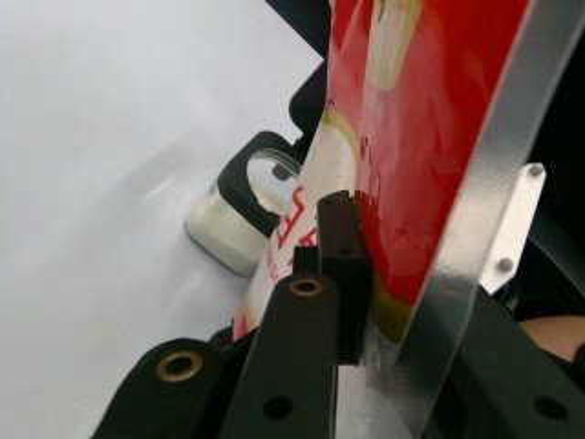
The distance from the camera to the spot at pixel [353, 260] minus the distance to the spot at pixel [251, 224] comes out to -18.7 cm.
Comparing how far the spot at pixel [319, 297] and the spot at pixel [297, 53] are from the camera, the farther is the spot at pixel [297, 53].
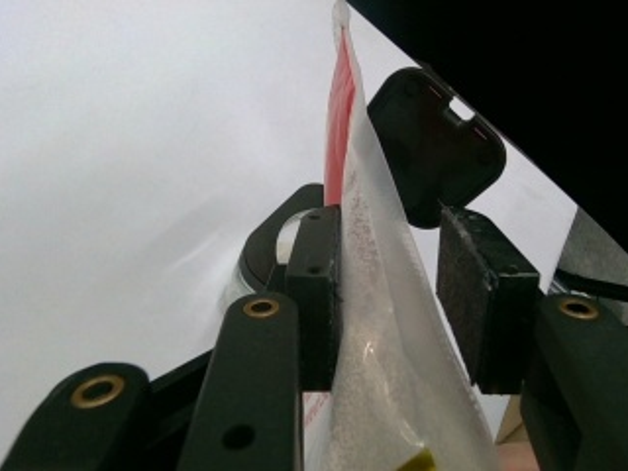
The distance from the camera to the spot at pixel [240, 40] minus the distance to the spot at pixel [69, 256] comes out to 11.7 cm.
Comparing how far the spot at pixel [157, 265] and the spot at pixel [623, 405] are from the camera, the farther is the spot at pixel [157, 265].
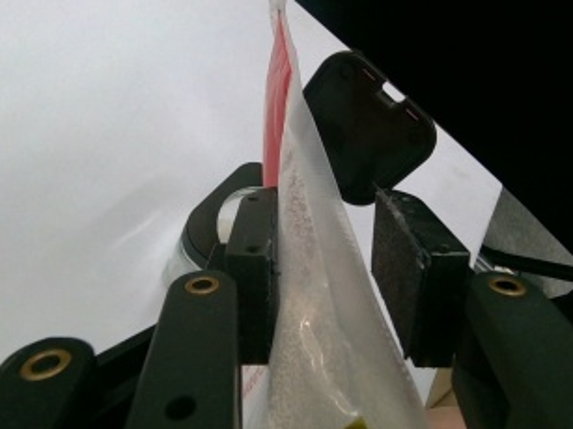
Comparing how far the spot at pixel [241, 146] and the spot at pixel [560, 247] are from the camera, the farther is the spot at pixel [560, 247].
